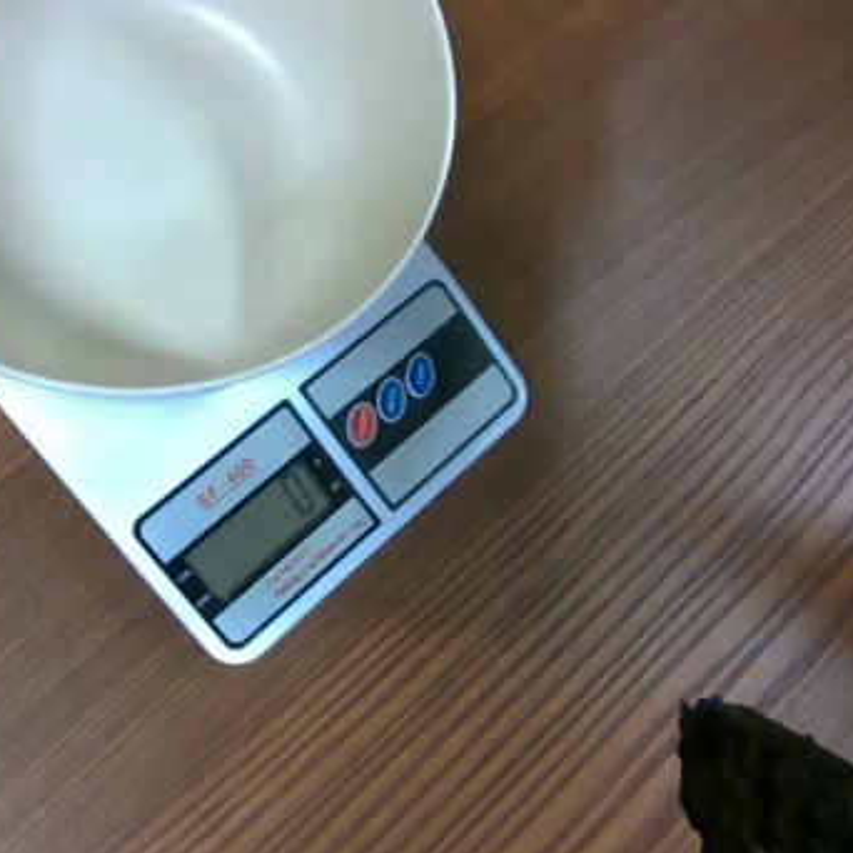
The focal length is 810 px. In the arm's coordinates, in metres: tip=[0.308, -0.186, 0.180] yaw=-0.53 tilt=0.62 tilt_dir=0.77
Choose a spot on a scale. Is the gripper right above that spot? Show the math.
Scale: at (250, 482)
Going straight down, the gripper lands at: (217, 625)
Error right in the image ~ 0.009 m
Error up in the image ~ 0.047 m
Image right, in the arm's axes = (cos(yaw), sin(yaw)) = (cos(-0.53), sin(-0.53)) = (0.863, -0.506)
Image up, in the arm's axes = (-sin(yaw), cos(yaw)) = (0.506, 0.863)
Move = error right * image right + error up * image up = 0.009 * (0.863, -0.506) + 0.047 * (0.506, 0.863) = (0.032, 0.036) m
Target = tip + move = (0.308, -0.186) + (0.032, 0.036) = (0.340, -0.150) m
Length of the move = sqrt(0.032**2 + 0.036**2) = 0.048 m
Lined up (within 0.02 m)? 0.048 >= 0.02, so no
